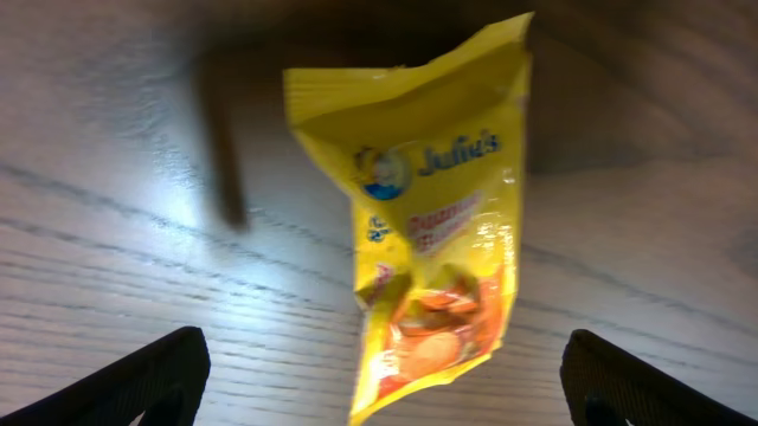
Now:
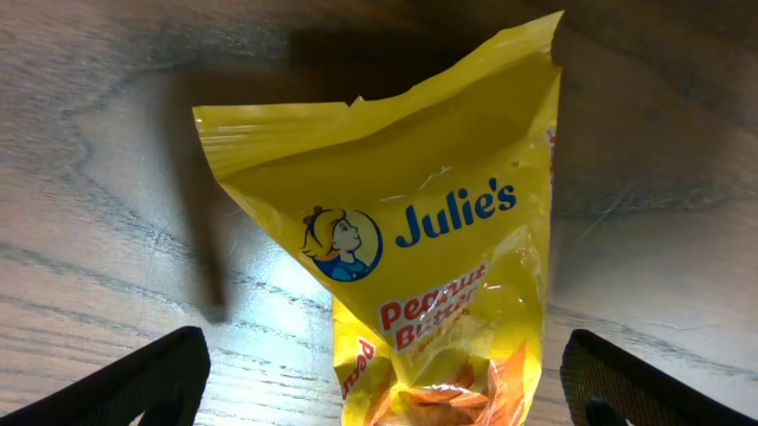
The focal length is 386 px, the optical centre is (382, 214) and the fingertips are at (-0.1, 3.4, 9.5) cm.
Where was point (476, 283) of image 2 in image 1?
[472, 208]
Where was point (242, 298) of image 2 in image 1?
[258, 231]
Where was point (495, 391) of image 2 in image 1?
[482, 303]
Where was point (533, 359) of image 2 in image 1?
[509, 278]
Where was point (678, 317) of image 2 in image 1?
[610, 252]
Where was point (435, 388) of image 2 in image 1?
[439, 293]
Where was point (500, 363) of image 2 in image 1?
[485, 281]
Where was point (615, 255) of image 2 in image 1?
[564, 201]
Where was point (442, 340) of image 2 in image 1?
[446, 253]
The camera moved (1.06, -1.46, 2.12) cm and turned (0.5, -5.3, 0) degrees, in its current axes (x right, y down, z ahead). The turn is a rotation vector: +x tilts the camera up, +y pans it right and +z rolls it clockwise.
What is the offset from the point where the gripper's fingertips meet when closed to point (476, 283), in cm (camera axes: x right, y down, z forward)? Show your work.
In image 1: (472, 208)
Lens distortion: small
Without the rotation = (472, 208) rotated by (-0.5, 5.3, 0) degrees = (511, 211)
Shift in y = 211 - 283 = -72 px
Pixels from centre = 211 - 214 = -3 px
Depth = (focal length · move down - pixels from centre · move ahead) / shift = (386 · (-1.46) - (-3) · 2.12) / (-72) = (-563.56 - (-6.36)) / (-72) = -557.2 / (-72) = 7.7 cm
Right of the camera = (x - centre x) · depth / focal length = (476 - 382) · 7.7 / 386 = 1.9 cm
Down from the camera = (y - centre y) · depth / focal length = (283 - 214) · 7.7 / 386 = 1.4 cm
From the fingertips = (right, down, depth) - fingertips = (1.9, 1.4, 7.7) - (-0.1, 3.4, 9.5) = (2.0, -2.0, -1.8) cm
Is that point where the fingertips would close? no
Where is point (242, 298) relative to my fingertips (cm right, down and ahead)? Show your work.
In image 1: (258, 231)
Lens distortion: small
Without the rotation = (258, 231) rotated by (-0.5, 5.3, 0) degrees = (296, 234)
Shift in y = 234 - 298 = -64 px
Pixels from centre = 234 - 214 = 20 px
Depth = (focal length · move down - pixels from centre · move ahead) / shift = (386 · (-1.46) - 20 · 2.12) / (-64) = (-563.56 - 42.4) / (-64) = -605.96 / (-64) = 9.5 cm
Right of the camera = (x - centre x) · depth / focal length = (242 - 382) · 9.5 / 386 = -3.4 cm
Down from the camera = (y - centre y) · depth / focal length = (298 - 214) · 9.5 / 386 = 2.1 cm
From the fingertips = (right, down, depth) - fingertips = (-3.4, 2.1, 9.5) - (-0.1, 3.4, 9.5) = (-3.3, -1.3, 0.0) cm
Is that point where the fingertips would close? maybe
